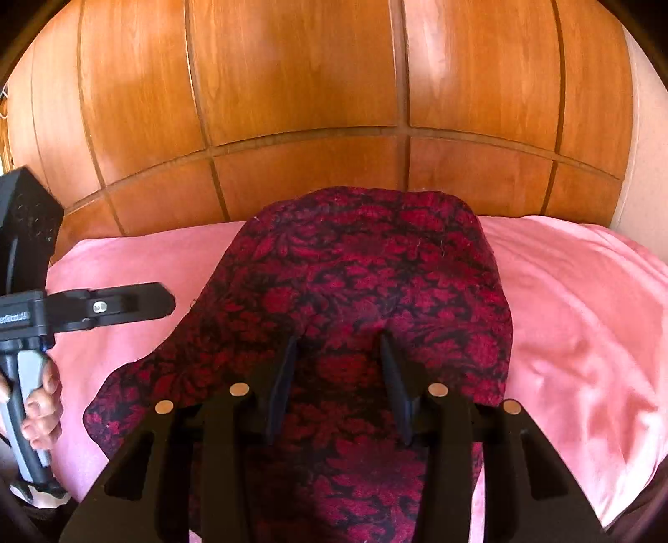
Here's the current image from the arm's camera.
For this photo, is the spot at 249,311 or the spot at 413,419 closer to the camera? the spot at 413,419
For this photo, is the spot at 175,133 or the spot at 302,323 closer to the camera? the spot at 302,323
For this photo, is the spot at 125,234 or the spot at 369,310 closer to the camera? the spot at 369,310
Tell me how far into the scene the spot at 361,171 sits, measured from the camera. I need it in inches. 15.2 inches
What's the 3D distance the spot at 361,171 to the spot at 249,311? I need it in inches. 13.2 inches
